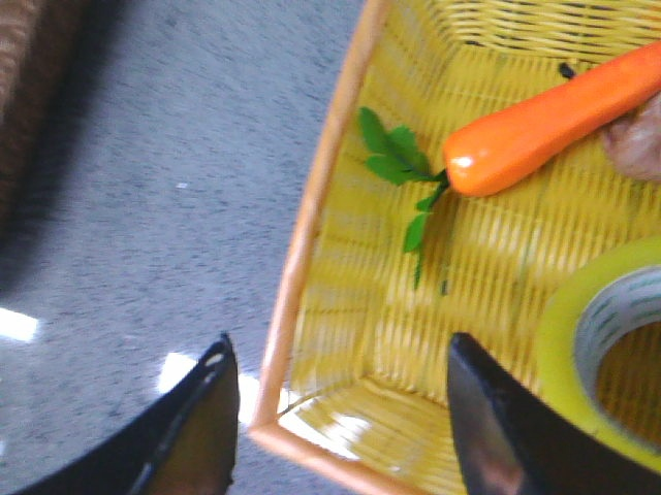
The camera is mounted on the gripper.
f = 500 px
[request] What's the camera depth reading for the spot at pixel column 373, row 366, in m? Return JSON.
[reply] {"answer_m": 0.298}
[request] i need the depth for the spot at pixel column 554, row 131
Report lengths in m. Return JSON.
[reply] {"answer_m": 0.264}
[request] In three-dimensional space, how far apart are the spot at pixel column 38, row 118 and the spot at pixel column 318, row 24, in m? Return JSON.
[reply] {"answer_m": 0.229}
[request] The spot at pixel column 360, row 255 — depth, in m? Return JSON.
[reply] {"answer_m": 0.292}
